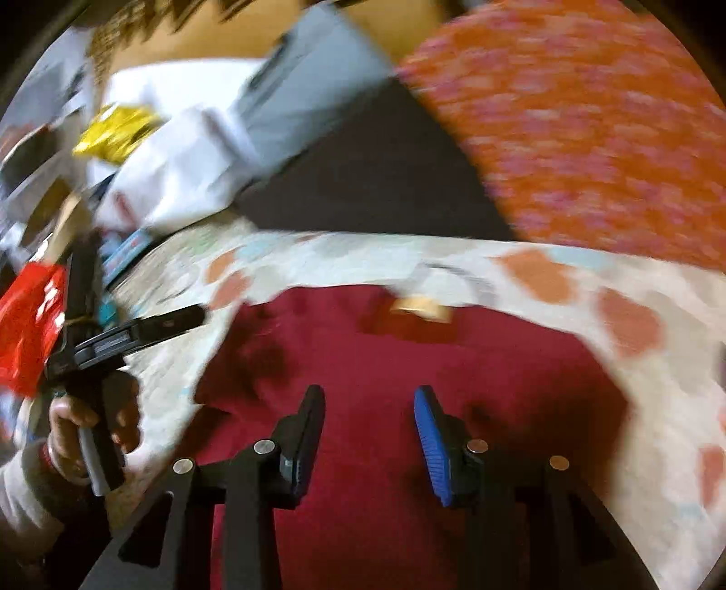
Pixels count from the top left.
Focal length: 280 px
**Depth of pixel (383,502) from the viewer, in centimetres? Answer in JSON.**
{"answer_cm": 14.0}

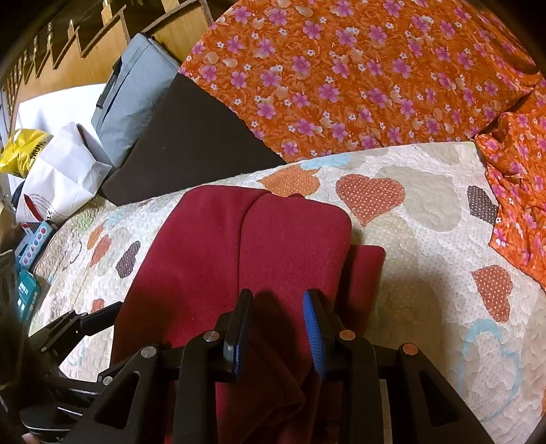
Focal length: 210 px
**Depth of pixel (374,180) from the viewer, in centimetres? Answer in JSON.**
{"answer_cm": 23.9}

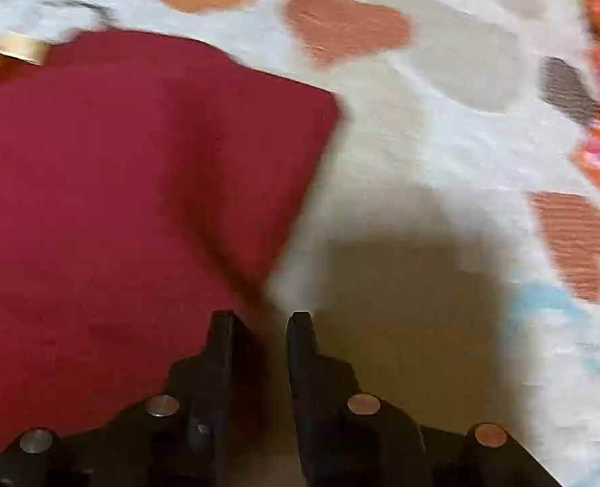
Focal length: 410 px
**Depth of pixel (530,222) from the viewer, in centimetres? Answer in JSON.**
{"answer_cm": 17.3}

